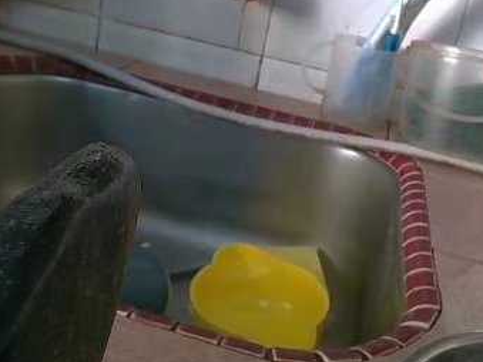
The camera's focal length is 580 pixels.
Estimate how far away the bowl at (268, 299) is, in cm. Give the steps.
Real size ≈ 10.5 cm
Opposite edges: (196, 277), (324, 316)
Size in the image = sqrt((324 - 196)^2 + (316 - 277)^2) = 134 px
Distance = focal length * real size / size in the image = 580 * 10.5 / 134 = 45.4 cm
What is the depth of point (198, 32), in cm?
62.6
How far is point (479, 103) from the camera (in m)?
0.476
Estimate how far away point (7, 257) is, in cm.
6.3
